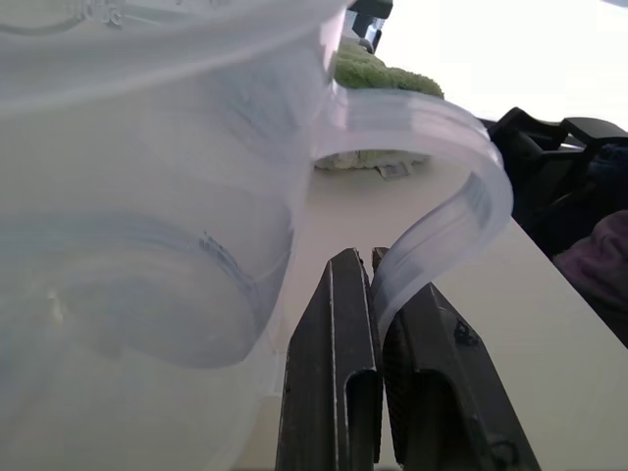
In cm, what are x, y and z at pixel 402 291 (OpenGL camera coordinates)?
(1.7, -1.0, -7.0)

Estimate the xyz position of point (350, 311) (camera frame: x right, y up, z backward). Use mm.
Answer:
(7, -13, -67)

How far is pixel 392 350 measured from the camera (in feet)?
0.22

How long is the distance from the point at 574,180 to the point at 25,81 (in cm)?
97.0

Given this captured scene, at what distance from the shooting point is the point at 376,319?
67 millimetres

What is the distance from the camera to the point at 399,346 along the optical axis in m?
0.06

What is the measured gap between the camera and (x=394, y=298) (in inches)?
2.75

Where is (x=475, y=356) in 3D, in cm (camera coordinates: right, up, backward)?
(2.7, -2.0, -6.3)

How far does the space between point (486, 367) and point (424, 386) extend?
0.01 meters

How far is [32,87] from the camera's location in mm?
126

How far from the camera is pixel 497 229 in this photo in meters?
0.07

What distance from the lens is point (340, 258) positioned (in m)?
0.08

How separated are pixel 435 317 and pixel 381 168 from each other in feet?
0.68

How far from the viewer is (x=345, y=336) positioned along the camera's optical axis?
0.06m

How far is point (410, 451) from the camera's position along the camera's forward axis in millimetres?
62
